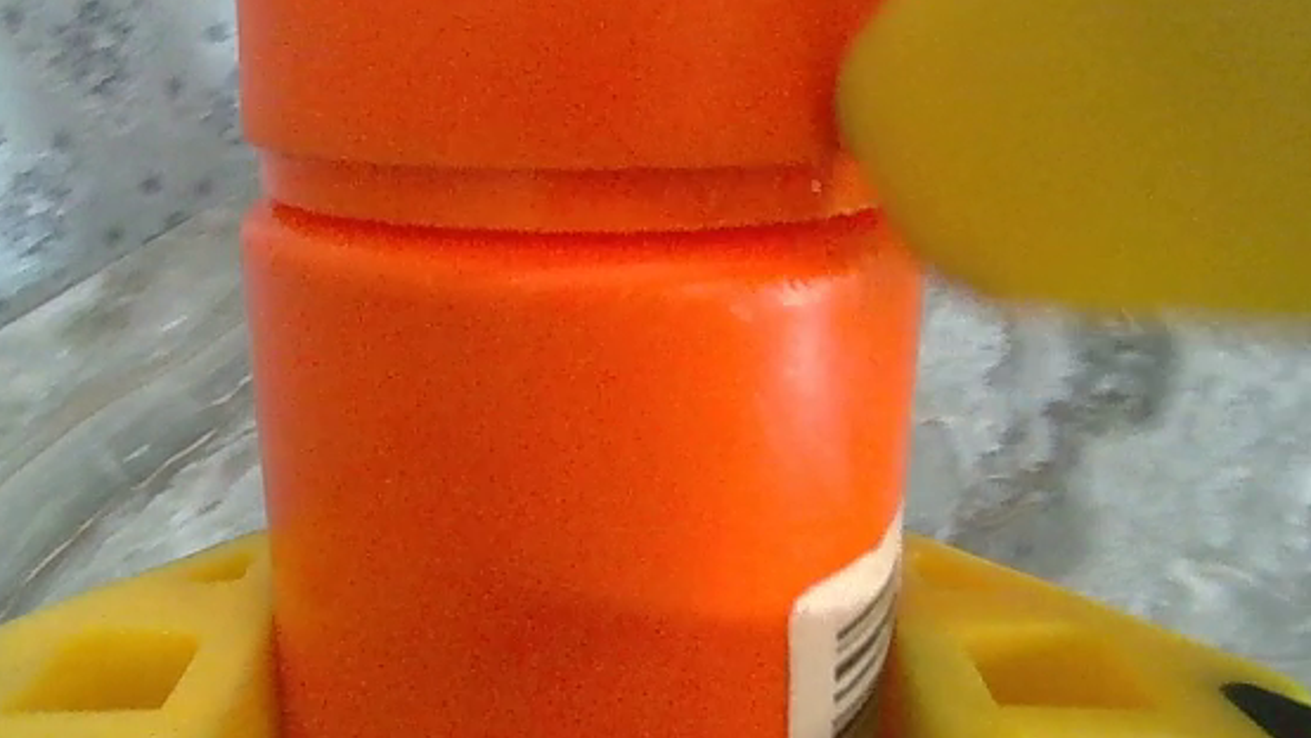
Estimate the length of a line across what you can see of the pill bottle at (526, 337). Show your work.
Physical size: about 4.3 cm
Edges: (254, 337), (916, 337)
Size in pixels = 916 - 254 = 662 px
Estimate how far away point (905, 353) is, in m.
0.060
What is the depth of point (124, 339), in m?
0.430
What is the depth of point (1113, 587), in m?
0.347
